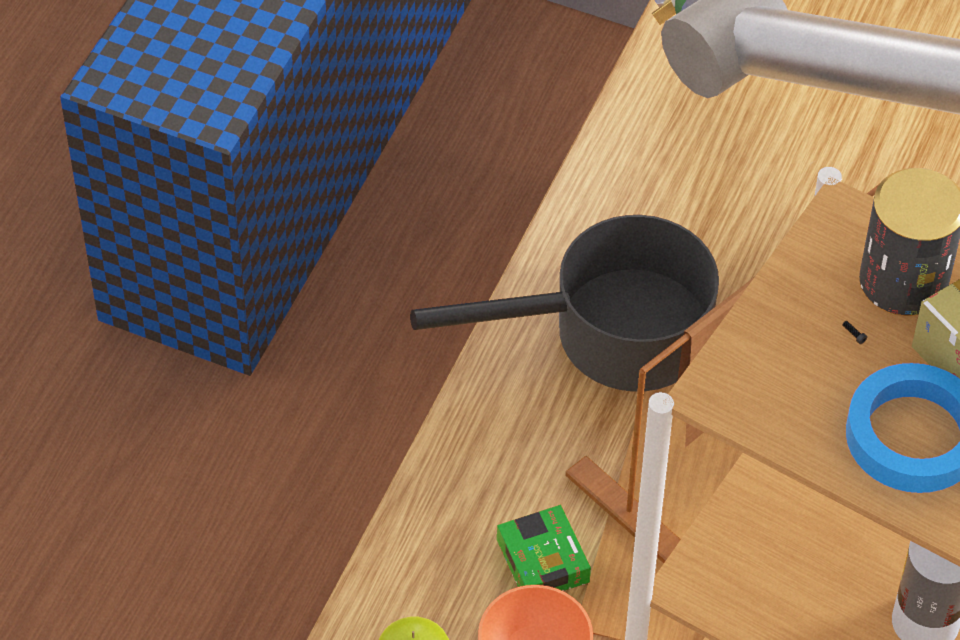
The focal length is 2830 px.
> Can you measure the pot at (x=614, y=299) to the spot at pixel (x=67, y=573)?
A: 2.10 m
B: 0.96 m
B
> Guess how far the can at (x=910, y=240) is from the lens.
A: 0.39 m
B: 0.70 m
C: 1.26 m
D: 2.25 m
D
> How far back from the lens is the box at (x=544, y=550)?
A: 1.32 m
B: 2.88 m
B
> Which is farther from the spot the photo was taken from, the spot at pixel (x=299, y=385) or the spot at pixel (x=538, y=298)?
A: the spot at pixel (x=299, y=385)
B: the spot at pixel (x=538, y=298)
A
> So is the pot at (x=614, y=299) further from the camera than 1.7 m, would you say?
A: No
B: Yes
B
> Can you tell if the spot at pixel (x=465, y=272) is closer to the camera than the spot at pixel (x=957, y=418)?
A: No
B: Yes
A
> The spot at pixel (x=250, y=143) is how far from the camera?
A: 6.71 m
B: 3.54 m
B
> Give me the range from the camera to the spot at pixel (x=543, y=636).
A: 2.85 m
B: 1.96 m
A
